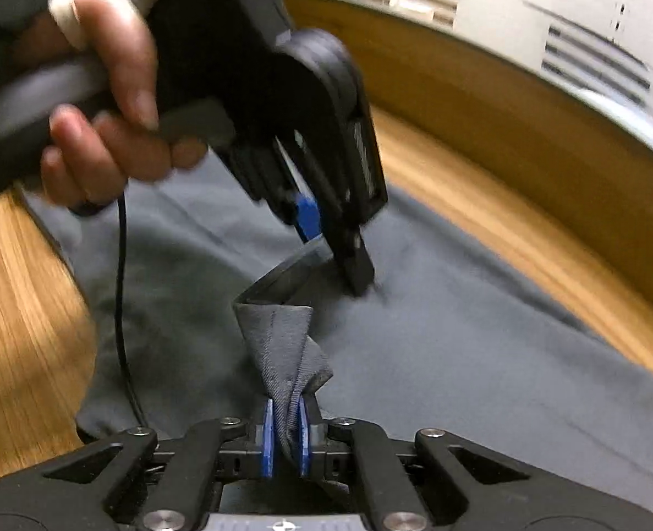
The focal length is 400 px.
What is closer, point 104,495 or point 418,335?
point 104,495

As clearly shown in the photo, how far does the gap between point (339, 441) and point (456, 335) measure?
0.635 ft

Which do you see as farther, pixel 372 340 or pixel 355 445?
pixel 372 340

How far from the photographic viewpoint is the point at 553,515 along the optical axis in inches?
2.05

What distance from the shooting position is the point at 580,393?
0.25m

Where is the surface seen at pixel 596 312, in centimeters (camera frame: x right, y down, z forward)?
(24.8, 3.5, 31.4)

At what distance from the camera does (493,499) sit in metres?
0.06

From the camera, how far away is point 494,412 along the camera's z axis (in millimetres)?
235

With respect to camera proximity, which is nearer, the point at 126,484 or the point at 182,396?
the point at 126,484

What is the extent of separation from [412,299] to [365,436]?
0.20m

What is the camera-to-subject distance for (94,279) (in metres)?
0.28

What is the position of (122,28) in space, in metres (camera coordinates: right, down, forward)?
(-0.071, -0.090, 0.119)

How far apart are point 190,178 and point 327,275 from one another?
179 millimetres

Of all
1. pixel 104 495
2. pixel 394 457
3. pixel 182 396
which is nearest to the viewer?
pixel 104 495

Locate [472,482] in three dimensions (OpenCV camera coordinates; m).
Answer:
(0.028, 0.039, 0.065)

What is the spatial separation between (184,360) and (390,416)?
13.0cm

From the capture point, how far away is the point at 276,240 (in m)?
0.32

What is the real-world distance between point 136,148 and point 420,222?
241 mm

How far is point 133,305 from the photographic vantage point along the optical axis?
0.866 feet

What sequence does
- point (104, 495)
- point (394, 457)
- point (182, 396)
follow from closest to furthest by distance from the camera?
point (104, 495) → point (394, 457) → point (182, 396)

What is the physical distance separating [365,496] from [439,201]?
1.159 feet

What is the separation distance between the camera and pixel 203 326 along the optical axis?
256 mm

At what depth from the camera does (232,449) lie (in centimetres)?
8.8
